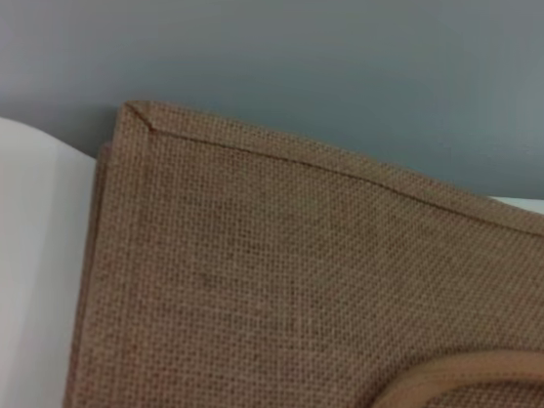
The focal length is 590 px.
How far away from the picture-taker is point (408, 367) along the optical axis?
0.758ft

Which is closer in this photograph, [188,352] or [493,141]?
[188,352]

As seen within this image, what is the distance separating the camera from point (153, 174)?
0.776 ft

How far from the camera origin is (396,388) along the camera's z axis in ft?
0.73

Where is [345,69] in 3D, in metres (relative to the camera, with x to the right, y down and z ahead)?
(0.031, -0.057, 0.253)

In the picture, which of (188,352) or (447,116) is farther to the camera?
(447,116)

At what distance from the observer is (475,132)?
297 mm

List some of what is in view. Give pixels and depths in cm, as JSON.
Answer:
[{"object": "handle", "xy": [456, 370], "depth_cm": 23.4}]

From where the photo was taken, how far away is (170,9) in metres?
0.22

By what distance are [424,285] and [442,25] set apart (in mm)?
107

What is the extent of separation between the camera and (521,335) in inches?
10.15

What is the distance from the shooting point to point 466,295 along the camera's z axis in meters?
0.26

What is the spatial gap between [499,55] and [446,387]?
139mm

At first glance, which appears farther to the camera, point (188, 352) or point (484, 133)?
point (484, 133)

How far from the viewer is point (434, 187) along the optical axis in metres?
0.28

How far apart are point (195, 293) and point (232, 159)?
62 mm

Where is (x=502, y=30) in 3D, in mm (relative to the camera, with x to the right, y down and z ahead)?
(93, -70, 242)

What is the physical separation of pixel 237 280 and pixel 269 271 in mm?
14
